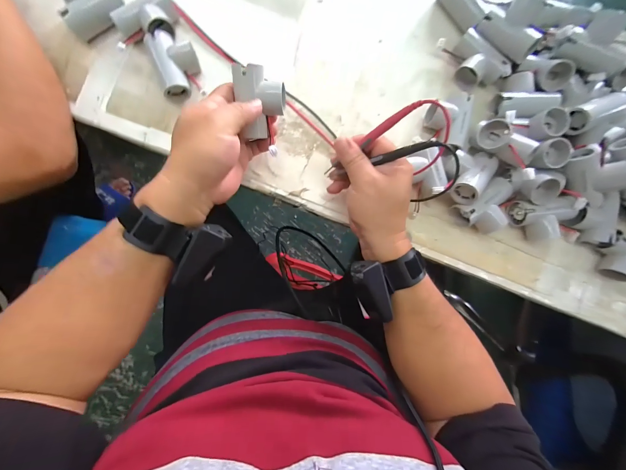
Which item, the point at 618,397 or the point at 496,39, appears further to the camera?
the point at 618,397

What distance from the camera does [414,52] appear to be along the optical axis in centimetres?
38.5

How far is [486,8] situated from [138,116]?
1.598ft

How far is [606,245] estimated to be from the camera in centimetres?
35.9

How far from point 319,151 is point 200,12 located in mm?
249

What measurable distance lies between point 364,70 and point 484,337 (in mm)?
1071

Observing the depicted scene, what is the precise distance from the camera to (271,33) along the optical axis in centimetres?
36.9

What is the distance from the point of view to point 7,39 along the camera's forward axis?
0.292m

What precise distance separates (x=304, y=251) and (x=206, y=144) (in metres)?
0.869

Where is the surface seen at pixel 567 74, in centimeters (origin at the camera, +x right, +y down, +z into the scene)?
(33.7, -21.3, 34.9)

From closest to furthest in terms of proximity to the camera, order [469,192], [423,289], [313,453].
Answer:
[313,453] < [423,289] < [469,192]

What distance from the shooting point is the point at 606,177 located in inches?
12.80

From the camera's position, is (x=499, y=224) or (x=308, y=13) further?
(x=308, y=13)

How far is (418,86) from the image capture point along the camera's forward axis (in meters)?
0.380

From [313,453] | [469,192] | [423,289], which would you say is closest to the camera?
[313,453]

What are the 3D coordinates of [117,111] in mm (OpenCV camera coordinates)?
(-258, -163, 348)

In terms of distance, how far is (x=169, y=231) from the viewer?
24.9cm

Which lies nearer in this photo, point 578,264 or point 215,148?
point 215,148

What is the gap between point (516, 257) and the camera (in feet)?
1.222

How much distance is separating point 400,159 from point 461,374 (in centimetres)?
23.6

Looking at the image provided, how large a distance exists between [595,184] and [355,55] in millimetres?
357

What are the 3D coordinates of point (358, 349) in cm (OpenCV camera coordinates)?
(5.6, 14.1, 32.5)

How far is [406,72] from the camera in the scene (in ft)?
1.254
